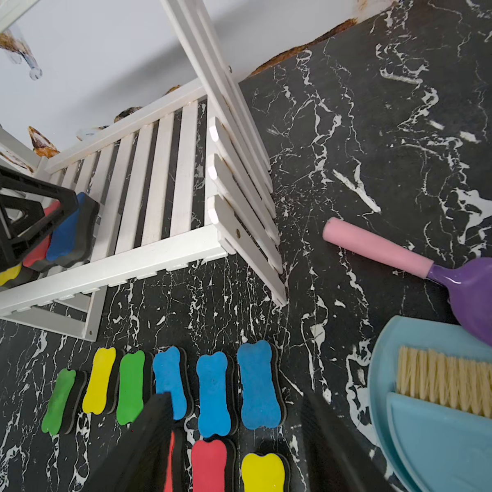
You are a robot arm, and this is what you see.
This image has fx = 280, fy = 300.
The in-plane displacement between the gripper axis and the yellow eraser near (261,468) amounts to 0.016 m right and 0.176 m down.
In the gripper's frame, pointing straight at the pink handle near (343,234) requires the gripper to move down.
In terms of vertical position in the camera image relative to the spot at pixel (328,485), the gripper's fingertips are further up.
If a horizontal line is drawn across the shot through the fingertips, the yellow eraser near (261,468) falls below it.
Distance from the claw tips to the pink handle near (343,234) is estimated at 0.228 m.
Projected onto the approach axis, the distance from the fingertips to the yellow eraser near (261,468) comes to 0.072 m.
